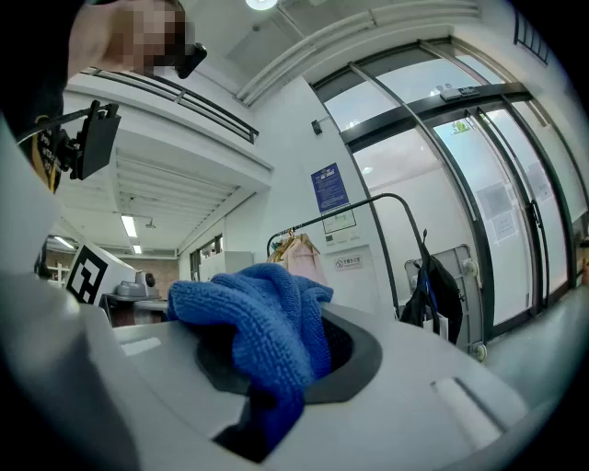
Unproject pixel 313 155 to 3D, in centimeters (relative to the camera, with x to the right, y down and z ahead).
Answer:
(21.8, -87.8, 143.5)

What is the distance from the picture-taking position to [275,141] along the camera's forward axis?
6.086ft

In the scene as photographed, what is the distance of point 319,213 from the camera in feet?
4.37

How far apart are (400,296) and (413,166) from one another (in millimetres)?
1318

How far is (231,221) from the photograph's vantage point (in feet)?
7.73

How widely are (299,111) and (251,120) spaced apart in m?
1.27

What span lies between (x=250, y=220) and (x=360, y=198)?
150.6cm

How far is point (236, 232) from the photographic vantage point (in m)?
2.23

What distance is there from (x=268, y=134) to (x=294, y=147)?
766 mm

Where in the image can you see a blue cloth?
(267,322)

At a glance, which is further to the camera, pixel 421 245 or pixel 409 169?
pixel 409 169

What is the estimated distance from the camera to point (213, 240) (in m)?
3.22

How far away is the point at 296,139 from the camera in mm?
1606

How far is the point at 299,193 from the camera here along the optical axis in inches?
59.27

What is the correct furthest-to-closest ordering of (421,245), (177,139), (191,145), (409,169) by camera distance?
(409,169) → (191,145) → (177,139) → (421,245)

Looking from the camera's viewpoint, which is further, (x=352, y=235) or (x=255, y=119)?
(x=255, y=119)

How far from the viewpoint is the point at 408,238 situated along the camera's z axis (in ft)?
3.60

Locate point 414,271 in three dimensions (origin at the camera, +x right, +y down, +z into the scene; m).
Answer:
(1.095, 0.353, 1.004)
